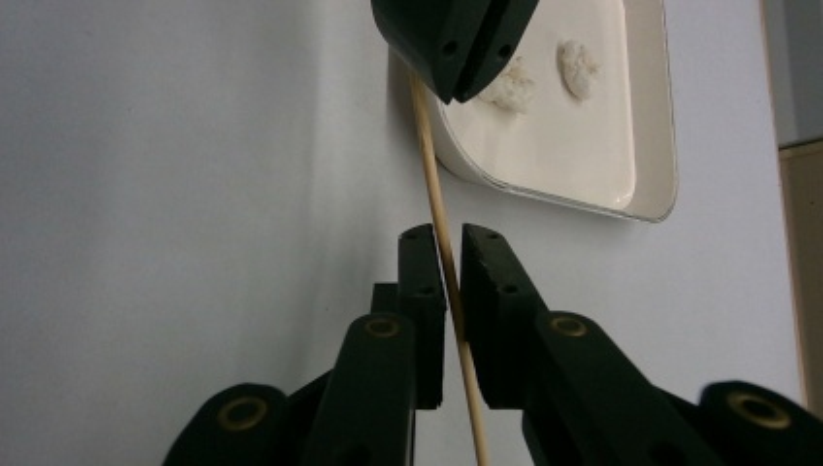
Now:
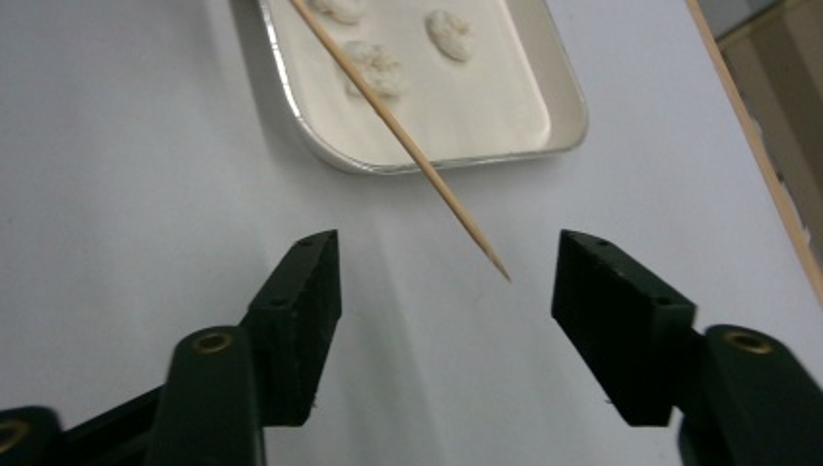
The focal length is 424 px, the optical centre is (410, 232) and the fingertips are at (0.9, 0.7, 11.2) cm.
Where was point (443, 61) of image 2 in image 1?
[563, 92]
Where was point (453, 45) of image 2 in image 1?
[578, 81]
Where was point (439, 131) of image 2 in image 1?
[543, 160]
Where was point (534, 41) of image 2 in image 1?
[646, 103]
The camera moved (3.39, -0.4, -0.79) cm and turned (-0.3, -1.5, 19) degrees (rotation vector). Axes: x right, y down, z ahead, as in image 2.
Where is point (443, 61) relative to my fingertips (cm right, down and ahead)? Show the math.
Same point in image 1: (563, 92)
Lens distortion: small
Without the rotation = (563, 92) rotated by (0.3, 1.5, -19) degrees = (521, 44)
Disparity in x = 521 - 443 = 78 px
Pixels from centre = 521 - 410 = 111 px
Depth = (focal length * move right - pixels from centre * move ahead) / disparity = (424 * 3.39 - 111 * (-0.79)) / 78 = (1437.36 - (-87.69)) / 78 = 1525.05 / 78 = 19.6 cm
Right of the camera = (x - centre x) * depth / focal length = (443 - 410) * 19.6 / 424 = 1.5 cm
Down from the camera = (y - centre y) * depth / focal length = (61 - 232) * 19.6 / 424 = -7.9 cm
Offset = (right, down, depth) - fingertips = (1.5, -7.9, 19.6) - (0.9, 0.7, 11.2) = (0.6, -8.6, 8.4) cm
Would the fingertips close on that exact spot? no
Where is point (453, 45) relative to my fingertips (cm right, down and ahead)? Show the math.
Same point in image 1: (578, 81)
Lens distortion: small
Without the rotation = (578, 81) rotated by (0.3, 1.5, -19) degrees = (532, 28)
Disparity in x = 532 - 453 = 79 px
Pixels from centre = 532 - 410 = 122 px
Depth = (focal length * move right - pixels from centre * move ahead) / disparity = (424 * 3.39 - 122 * (-0.79)) / 79 = (1437.36 - (-96.38)) / 79 = 1533.74 / 79 = 19.4 cm
Right of the camera = (x - centre x) * depth / focal length = (453 - 410) * 19.4 / 424 = 2.0 cm
Down from the camera = (y - centre y) * depth / focal length = (45 - 232) * 19.4 / 424 = -8.6 cm
Offset = (right, down, depth) - fingertips = (2.0, -8.6, 19.4) - (0.9, 0.7, 11.2) = (1.1, -9.3, 8.2) cm
Would the fingertips close on that exact spot? no
